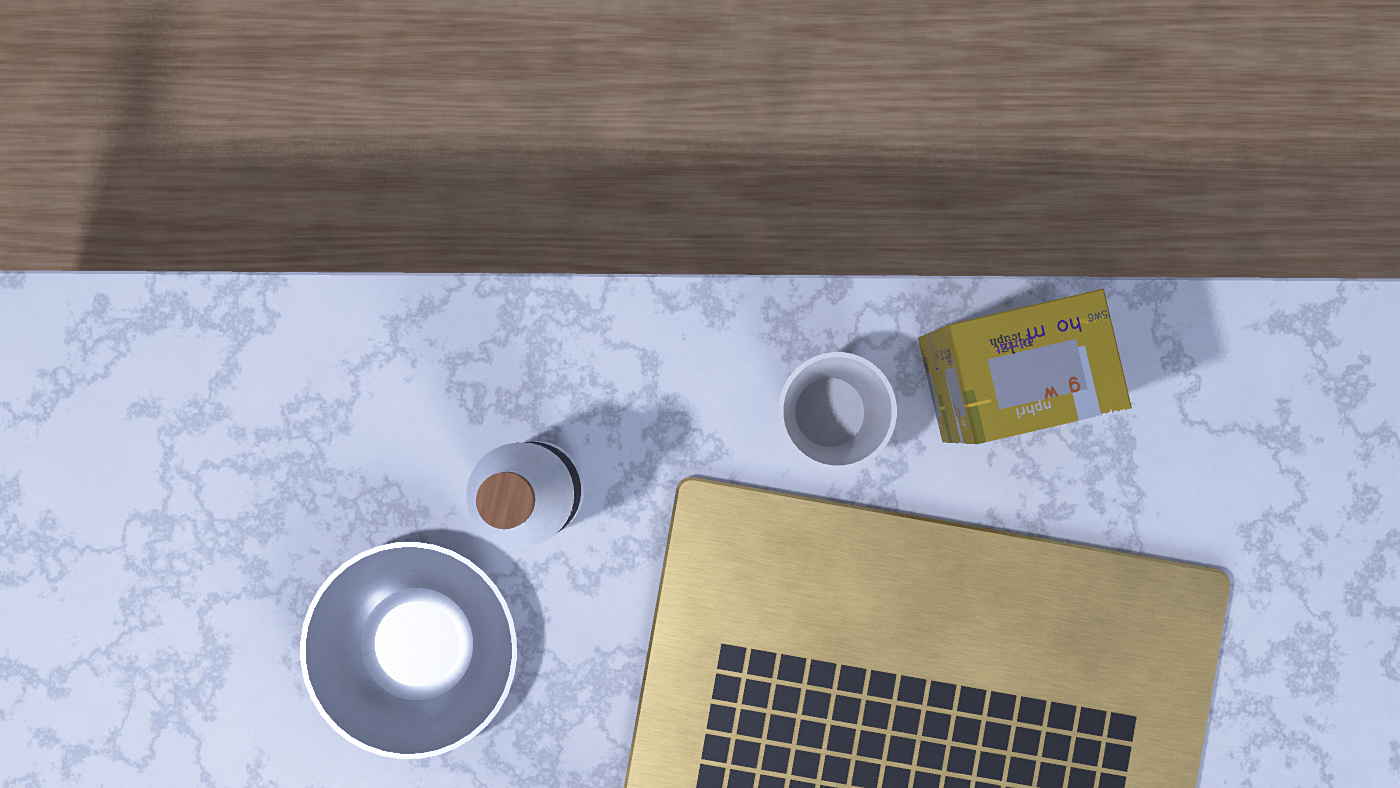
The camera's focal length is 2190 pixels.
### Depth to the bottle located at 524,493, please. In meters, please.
1.15 meters.

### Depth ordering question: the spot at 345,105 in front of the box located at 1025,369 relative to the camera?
No.

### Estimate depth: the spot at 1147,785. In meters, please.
1.37 meters.

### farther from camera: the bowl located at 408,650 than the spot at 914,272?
No.

